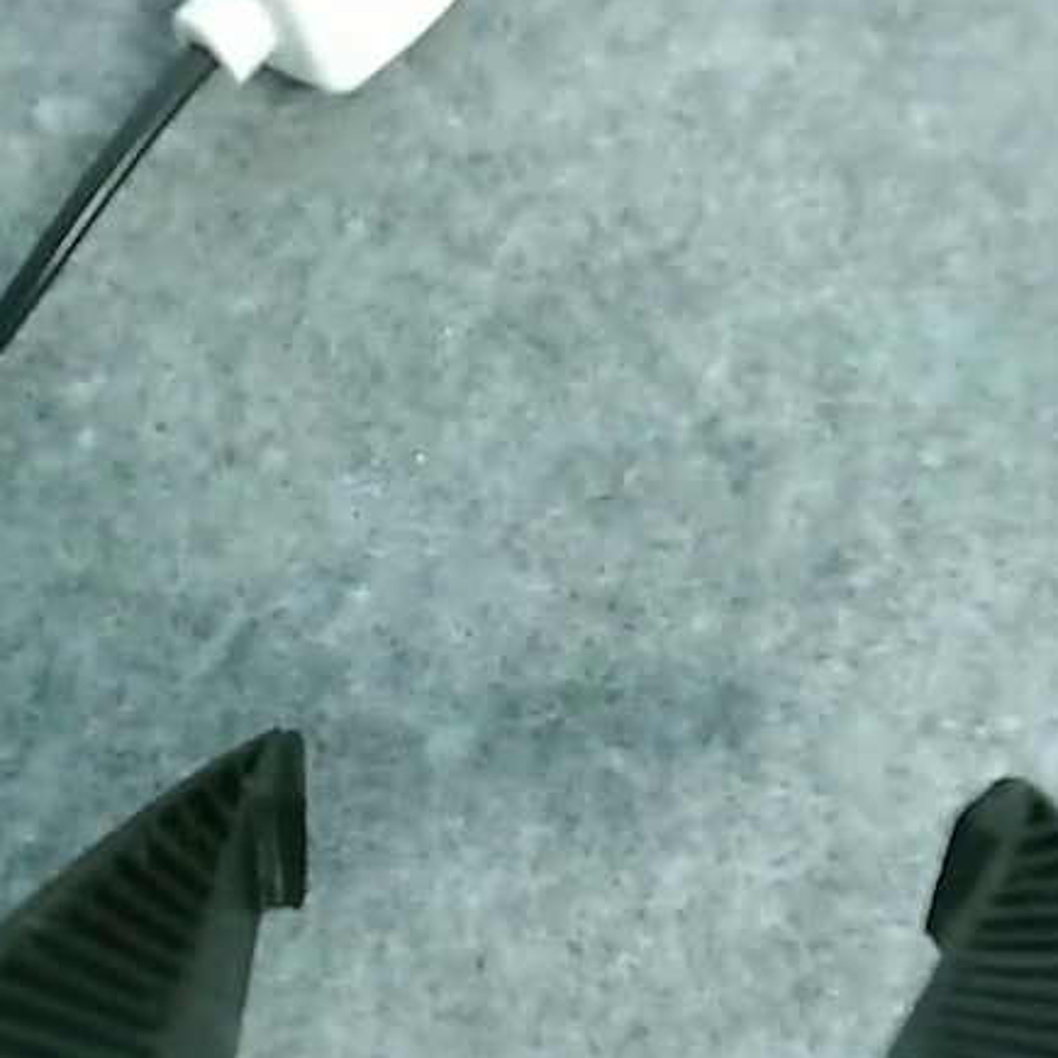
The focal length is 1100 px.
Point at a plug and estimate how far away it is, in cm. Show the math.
Position in the image: (318, 15)
Endpoints: (176, 23), (432, 23)
Size in pixels = 432 − 176 = 256 px
Actual size ≈ 3.1 cm
Depth = focal length × actual size / size in pixels = 1100 × 3.1 / 256 = 13.3 cm
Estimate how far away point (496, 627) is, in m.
0.140
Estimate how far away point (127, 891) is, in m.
0.096
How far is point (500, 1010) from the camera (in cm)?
13.8
